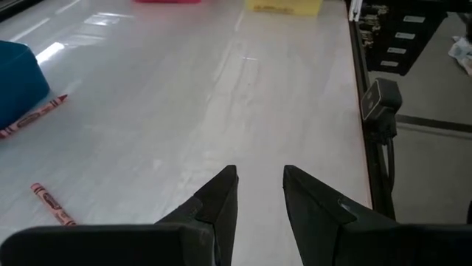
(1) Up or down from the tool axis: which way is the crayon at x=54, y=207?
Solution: It's down in the gripper's frame.
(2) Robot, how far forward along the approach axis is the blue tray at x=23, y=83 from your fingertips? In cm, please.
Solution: About 22.7 centimetres.
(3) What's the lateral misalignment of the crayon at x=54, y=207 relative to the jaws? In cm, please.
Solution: Just about 19.4 centimetres left.
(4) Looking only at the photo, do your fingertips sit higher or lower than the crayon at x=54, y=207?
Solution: The fingertips are higher in the photo.
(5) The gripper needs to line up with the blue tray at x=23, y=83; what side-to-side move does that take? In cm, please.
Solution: 30.1 centimetres left, more or less.
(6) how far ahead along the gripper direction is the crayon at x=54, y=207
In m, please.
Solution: 0.101 metres more.
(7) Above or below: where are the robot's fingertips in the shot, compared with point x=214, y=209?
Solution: In the shot, the robot's fingertips are above point x=214, y=209.
